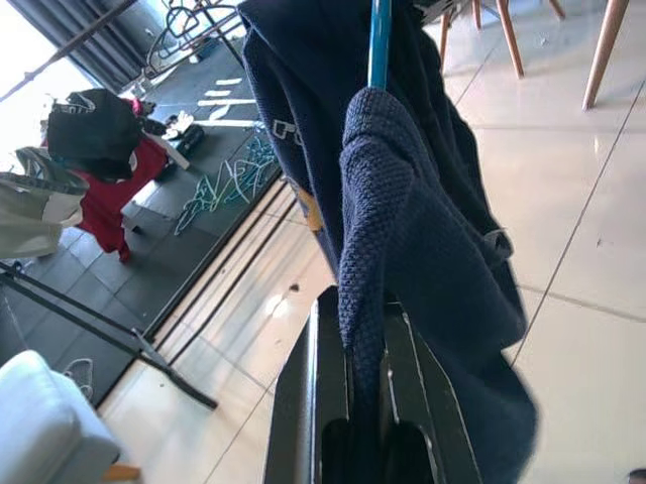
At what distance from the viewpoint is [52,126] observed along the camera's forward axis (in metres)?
0.913

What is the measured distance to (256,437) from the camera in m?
1.062

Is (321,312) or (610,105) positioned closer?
(321,312)

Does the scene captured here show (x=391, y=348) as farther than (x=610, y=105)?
No

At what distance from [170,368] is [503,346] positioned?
1212mm

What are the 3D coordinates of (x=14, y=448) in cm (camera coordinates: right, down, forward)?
(-72.8, 48.7, 95.3)

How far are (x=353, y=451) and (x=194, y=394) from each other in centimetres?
121.2

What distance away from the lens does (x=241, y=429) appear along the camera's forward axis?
109.7cm

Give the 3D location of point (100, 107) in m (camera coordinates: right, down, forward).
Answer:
(-0.557, -0.327, 1.004)

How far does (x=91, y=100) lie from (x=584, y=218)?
1.274 meters

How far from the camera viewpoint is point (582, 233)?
101.5 cm

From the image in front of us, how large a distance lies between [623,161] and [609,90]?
0.310 meters

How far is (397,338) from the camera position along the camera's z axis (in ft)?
0.247

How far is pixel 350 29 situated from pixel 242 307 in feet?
4.336

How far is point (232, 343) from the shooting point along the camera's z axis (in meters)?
1.312

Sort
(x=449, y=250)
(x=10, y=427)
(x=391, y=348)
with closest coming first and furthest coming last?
1. (x=391, y=348)
2. (x=449, y=250)
3. (x=10, y=427)

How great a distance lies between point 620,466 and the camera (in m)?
0.733

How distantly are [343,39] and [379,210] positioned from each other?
0.291 ft

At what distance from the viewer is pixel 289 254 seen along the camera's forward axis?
1.443m

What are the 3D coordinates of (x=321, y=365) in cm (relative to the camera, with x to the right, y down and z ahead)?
(-0.1, 2.1, 7.0)

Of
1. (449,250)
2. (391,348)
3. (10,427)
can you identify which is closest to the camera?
(391,348)

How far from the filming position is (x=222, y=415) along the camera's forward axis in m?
1.154

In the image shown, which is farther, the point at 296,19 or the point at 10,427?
the point at 10,427
